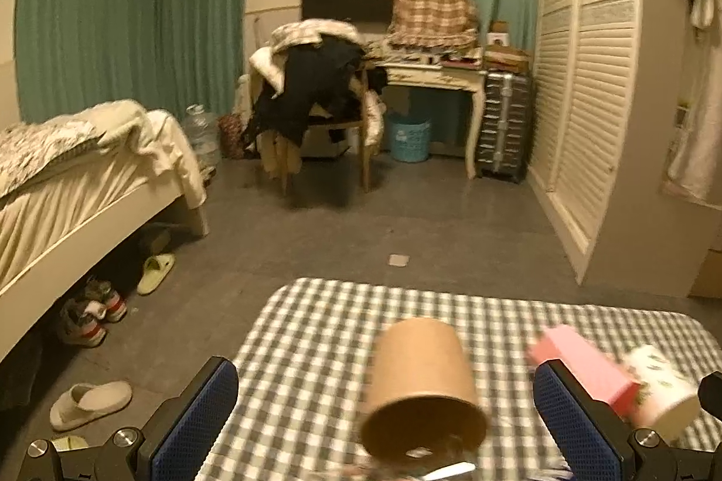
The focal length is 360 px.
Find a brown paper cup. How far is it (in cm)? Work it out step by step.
Position in the image: (428, 414)
Opposite edges: (365, 395), (474, 385)
Span in pixels = √((474 - 365)² + (395 - 385)²) = 109 px
Real span ≈ 6.9 cm
Depth = focal length · real span / span in pixels = 360 · 6.9 / 109 = 22.8 cm
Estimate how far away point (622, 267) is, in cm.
121.2
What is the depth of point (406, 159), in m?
2.481
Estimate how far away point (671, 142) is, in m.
0.917
